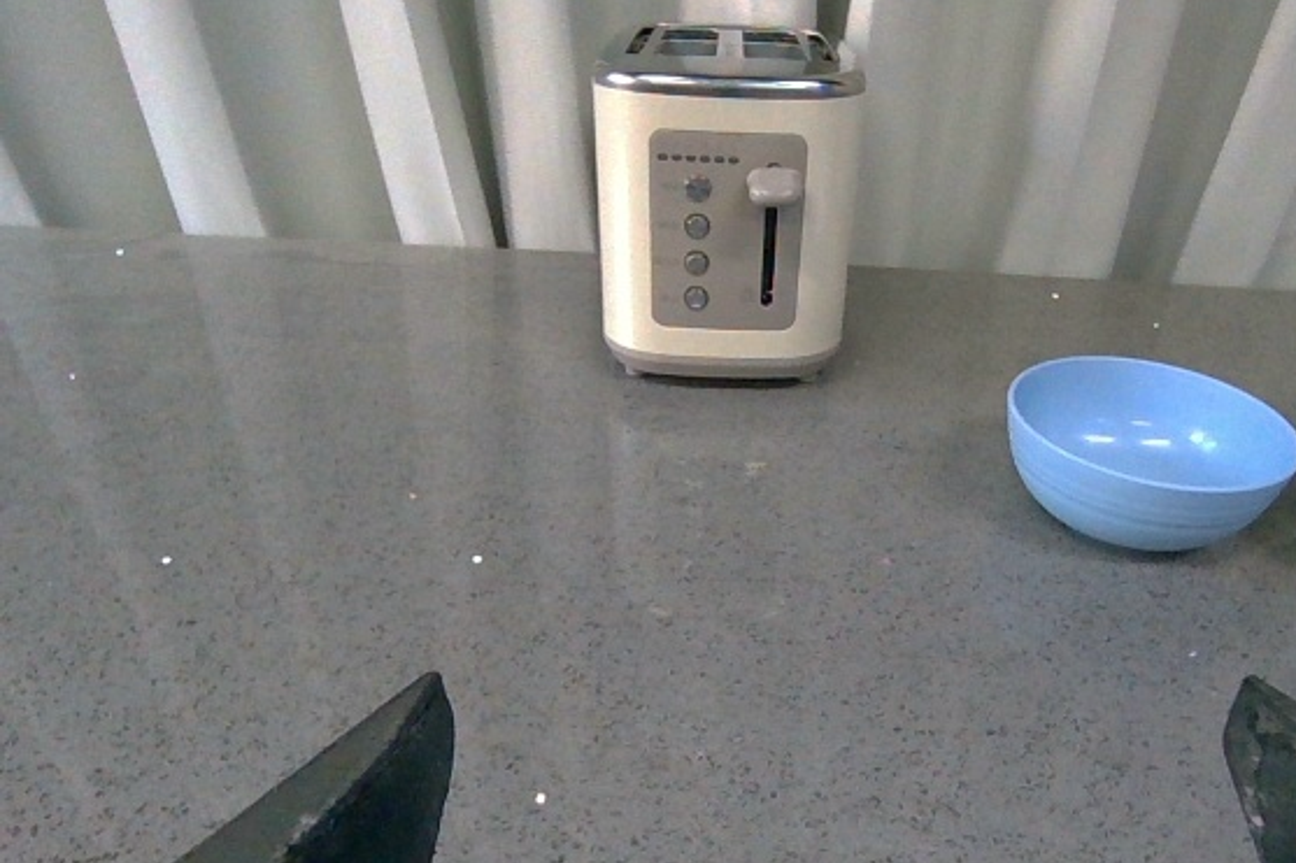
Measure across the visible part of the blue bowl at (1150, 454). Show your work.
Physical size ≈ 12.0 cm
Edges: (1008, 421), (1281, 489)
Size in pixels = √((1281 - 1008)² + (489 - 421)²) = 281 px
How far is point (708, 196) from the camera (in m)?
0.513
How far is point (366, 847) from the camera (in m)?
0.080
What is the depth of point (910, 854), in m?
0.299
